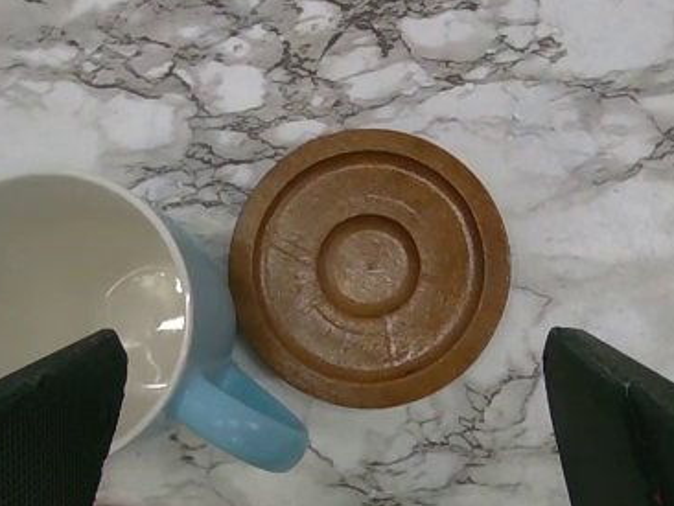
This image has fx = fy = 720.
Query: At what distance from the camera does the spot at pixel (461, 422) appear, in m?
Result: It's roughly 0.279 meters from the lens.
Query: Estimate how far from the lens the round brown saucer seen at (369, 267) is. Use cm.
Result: I'd say 28.4 centimeters.
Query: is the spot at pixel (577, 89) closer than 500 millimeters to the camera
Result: yes
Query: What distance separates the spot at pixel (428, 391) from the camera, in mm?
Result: Close to 274 millimeters.
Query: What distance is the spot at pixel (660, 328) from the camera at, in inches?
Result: That's 10.9 inches.
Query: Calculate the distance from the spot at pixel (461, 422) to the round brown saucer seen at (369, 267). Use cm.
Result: Close to 7.0 centimeters.
